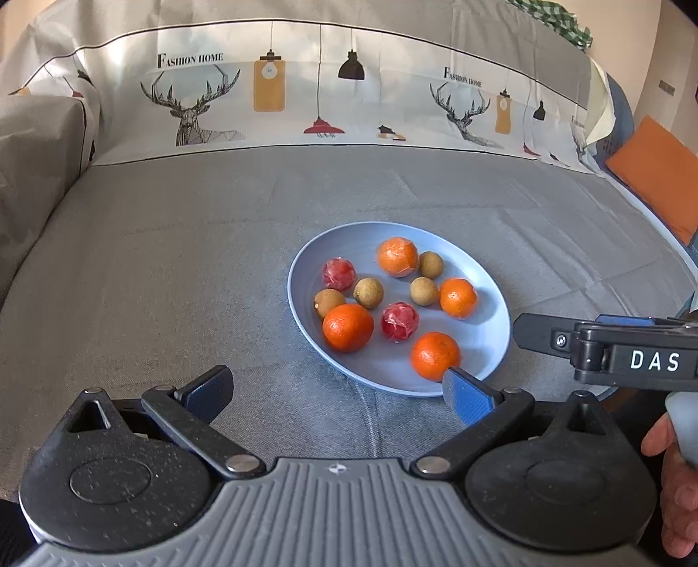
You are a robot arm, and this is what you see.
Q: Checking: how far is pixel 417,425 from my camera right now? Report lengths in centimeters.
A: 21.4 cm
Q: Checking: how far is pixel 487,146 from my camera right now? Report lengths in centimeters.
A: 67.4 cm
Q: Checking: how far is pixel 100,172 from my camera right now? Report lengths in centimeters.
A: 38.6 cm
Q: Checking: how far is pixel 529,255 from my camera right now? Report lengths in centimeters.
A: 39.1 cm
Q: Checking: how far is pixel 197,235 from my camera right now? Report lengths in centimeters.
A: 32.5 cm
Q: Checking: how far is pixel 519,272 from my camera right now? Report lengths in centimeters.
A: 36.2 cm
